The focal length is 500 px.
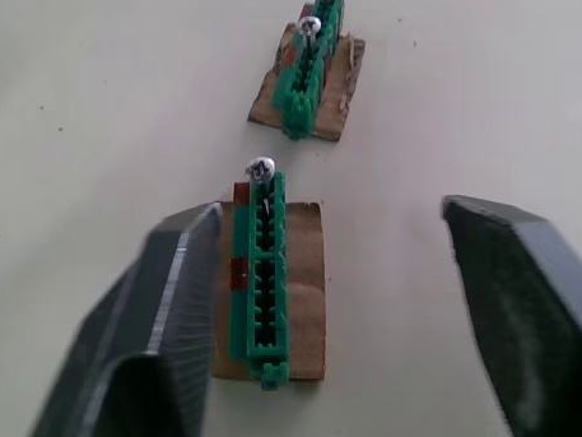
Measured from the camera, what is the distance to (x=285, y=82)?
13.1 cm

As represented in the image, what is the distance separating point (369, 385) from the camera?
4.03 inches

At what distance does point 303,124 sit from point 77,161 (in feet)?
0.207

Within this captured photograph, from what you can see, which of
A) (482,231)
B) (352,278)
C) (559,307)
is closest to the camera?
(559,307)

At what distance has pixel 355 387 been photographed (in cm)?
10.3

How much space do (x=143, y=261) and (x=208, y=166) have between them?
58 millimetres

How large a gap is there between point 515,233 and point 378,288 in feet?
0.142

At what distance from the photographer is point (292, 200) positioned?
127 mm

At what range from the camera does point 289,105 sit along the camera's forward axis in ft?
0.419

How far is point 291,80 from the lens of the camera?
0.129 metres

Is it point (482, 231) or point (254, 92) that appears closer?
point (482, 231)

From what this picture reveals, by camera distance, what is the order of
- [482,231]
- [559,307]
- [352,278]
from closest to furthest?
[559,307] → [482,231] → [352,278]

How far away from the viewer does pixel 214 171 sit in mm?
131

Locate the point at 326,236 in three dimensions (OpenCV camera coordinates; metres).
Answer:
(0.009, 0.004, 0.122)

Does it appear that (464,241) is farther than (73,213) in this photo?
No

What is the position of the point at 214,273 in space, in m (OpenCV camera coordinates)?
(-0.016, 0.011, 0.102)

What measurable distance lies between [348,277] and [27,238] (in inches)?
3.22

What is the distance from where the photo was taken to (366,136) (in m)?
0.133

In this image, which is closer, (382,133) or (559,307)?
(559,307)

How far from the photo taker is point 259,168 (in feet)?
0.387

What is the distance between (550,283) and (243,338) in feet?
0.198

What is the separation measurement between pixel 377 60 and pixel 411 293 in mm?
71

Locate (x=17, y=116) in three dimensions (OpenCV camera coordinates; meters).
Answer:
(-0.080, -0.030, 0.142)
